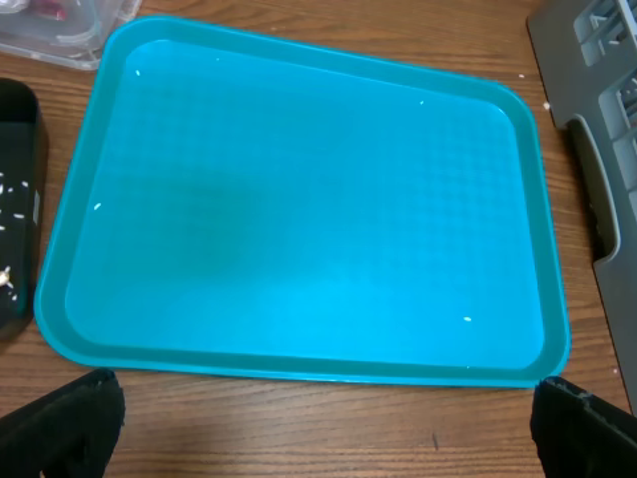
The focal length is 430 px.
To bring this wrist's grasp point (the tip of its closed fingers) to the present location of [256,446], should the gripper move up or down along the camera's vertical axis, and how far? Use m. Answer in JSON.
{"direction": "down", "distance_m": 0.109}

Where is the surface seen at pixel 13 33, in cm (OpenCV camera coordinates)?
(-24.4, -16.5, 34.9)

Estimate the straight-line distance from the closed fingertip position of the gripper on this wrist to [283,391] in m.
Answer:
0.232

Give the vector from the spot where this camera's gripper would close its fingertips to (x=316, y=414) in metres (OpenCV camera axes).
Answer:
(-0.003, 0.093, 0.216)

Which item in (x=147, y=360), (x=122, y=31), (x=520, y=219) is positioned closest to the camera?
(x=147, y=360)

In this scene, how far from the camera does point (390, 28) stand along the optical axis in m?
0.460

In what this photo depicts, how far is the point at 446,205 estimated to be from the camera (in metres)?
0.396

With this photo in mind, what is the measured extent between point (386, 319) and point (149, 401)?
18.3cm

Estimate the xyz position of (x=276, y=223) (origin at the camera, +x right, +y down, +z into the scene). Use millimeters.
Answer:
(-34, -12, 355)

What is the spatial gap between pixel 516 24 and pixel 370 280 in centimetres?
38.3

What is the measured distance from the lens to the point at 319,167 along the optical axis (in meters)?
0.381

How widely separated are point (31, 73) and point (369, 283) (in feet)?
1.077

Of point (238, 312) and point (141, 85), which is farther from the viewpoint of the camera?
point (141, 85)

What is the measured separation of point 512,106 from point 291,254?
288 millimetres

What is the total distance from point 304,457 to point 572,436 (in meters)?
0.256

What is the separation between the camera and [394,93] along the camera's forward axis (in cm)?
43.0

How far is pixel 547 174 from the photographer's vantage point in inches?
17.15

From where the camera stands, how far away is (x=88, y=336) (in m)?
0.298

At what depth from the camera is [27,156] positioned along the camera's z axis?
331 millimetres

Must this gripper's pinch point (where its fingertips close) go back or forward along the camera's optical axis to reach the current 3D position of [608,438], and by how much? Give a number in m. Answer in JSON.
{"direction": "back", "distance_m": 0.026}

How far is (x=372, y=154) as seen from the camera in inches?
15.67

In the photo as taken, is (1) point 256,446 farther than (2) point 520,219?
No

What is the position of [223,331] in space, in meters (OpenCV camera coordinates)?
(-0.069, 0.068, 0.317)

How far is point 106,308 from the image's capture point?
0.306 meters

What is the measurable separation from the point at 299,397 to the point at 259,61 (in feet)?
0.988

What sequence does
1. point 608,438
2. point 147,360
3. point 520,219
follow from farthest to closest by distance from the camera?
point 520,219 > point 147,360 > point 608,438

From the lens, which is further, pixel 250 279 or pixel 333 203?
pixel 333 203
